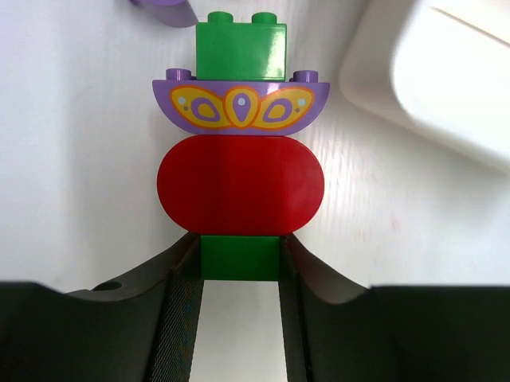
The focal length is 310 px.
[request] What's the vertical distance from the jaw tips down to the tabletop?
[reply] 3.4cm
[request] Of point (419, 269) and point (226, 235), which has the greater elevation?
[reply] point (226, 235)
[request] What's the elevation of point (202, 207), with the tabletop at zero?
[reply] 6.0cm
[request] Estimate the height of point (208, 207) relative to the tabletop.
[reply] 6.0cm
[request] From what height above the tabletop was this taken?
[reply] 17.5cm
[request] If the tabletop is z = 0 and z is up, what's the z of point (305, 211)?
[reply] 6.1cm
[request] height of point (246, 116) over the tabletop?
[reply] 6.1cm
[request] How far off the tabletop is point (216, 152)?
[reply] 6.0cm
